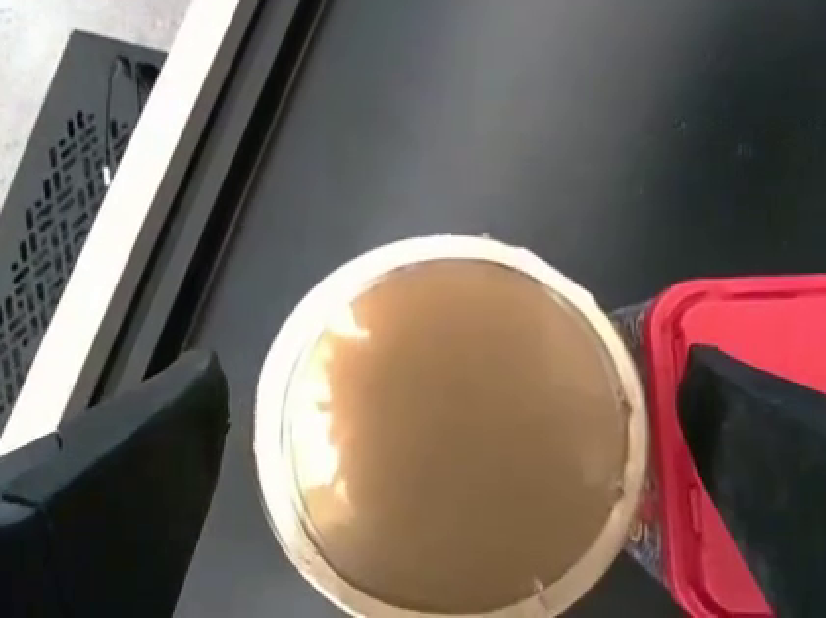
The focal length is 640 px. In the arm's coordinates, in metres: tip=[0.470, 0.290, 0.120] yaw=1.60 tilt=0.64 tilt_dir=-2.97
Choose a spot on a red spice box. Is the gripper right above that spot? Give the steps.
Red spice box: at (801, 324)
Where the gripper would land: (459, 421)
Offset right in the image ≈ 0.066 m
Offset up in the image ≈ 0.013 m
Image right, in the arm's axes = (cos(yaw), sin(yaw)) = (cos(1.60), sin(1.60)) = (-0.029, 1.000)
Image up, in the arm's axes = (-sin(yaw), cos(yaw)) = (-1.000, -0.029)
Move = offset right * image right + offset up * image up = 0.066 * (-0.029, 1.000) + 0.013 * (-1.000, -0.029) = (-0.015, 0.066) m
New position = tip + move = (0.470, 0.290) + (-0.015, 0.066) = (0.455, 0.356) m
Distance to move = sqrt((-0.015)^2 + 0.066^2) = 0.068 m
Lined up (within 0.02 m)? 0.068 >= 0.02, so no
